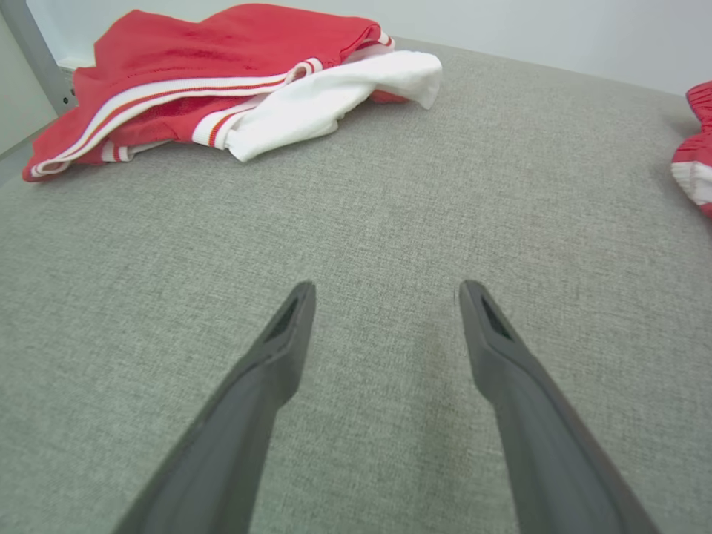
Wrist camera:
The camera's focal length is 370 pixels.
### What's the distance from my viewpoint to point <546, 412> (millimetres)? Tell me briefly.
Looks like 60 millimetres.

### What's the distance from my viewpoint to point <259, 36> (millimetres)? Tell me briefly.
Looks like 217 millimetres.

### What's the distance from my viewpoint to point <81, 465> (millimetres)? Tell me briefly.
Looks like 122 millimetres.

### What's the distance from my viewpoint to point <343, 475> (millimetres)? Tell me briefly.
Looks like 118 millimetres.

